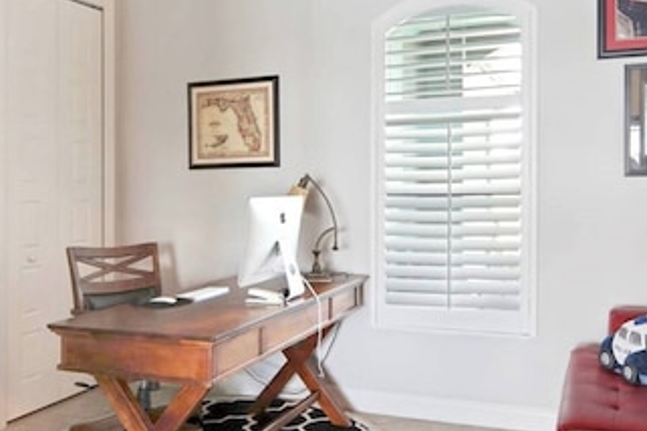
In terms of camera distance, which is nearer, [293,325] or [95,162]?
[293,325]

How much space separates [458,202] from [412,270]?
1.52ft

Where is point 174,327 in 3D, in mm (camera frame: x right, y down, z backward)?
(-535, 401, -2404)

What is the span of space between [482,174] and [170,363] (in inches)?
72.3

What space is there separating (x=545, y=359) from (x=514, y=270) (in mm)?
474

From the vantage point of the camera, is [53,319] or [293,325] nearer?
[293,325]

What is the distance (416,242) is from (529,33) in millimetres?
1261

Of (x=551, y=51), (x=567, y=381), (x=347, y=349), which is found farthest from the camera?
(x=347, y=349)

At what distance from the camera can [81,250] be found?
3425 mm

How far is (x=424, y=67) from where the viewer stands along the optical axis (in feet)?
11.2

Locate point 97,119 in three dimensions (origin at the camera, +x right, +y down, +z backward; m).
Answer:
(-1.44, -0.62, -4.17)

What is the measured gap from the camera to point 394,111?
3.48 metres

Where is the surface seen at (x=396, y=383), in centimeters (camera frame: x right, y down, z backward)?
(41, 93, -359)

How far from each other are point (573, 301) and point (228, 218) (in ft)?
6.75

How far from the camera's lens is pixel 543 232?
3.20 metres

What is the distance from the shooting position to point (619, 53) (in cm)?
298

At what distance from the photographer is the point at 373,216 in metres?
3.56

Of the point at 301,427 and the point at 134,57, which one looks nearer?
the point at 301,427

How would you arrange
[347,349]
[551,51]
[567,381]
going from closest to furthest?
[567,381], [551,51], [347,349]

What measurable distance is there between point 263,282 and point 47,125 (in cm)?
166

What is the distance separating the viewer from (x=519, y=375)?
10.9ft

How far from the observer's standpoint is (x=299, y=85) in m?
3.72

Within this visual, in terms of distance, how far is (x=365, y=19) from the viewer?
3.52m
